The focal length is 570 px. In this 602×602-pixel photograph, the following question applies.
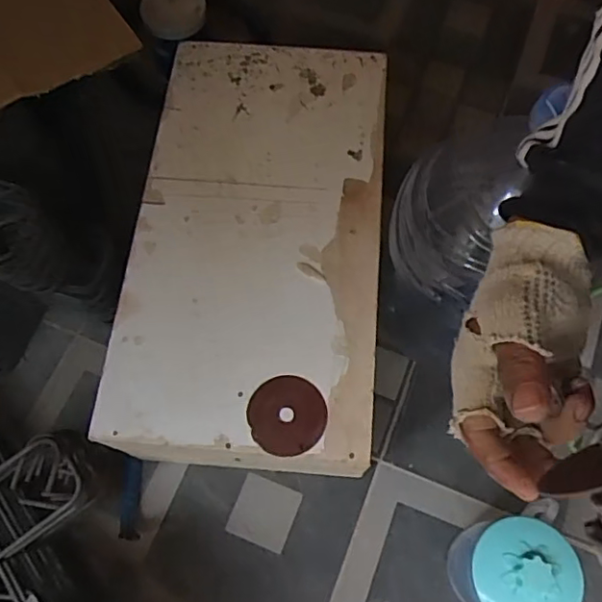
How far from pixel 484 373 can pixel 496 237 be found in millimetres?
87

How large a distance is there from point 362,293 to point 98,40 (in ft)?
1.568

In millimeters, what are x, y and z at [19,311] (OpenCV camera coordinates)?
(-440, 16, 895)

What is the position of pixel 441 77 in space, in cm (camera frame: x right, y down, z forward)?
(27.4, -43.4, 111.2)

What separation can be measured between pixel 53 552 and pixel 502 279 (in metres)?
0.709

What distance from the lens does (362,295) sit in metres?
0.714

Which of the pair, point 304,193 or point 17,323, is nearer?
point 304,193

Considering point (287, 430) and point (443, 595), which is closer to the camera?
point (287, 430)

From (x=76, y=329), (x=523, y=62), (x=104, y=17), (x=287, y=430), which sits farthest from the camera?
(x=523, y=62)

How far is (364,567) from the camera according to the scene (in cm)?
78.0

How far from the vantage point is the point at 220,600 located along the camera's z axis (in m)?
0.769

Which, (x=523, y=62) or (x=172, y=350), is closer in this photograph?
(x=172, y=350)

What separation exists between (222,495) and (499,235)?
0.607 metres

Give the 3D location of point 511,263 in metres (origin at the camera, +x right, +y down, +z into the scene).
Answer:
(0.122, -0.022, 0.332)

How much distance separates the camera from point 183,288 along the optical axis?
28.30 inches

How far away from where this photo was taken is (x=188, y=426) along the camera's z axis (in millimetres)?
646

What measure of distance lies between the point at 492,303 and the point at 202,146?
1.915 ft

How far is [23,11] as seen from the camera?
2.381 ft

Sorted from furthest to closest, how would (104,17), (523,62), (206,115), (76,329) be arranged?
(523,62) → (76,329) → (206,115) → (104,17)

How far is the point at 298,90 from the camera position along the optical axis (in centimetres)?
84.2

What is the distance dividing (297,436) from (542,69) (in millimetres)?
922

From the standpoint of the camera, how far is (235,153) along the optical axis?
80.0 cm

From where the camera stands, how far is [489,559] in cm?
64.2
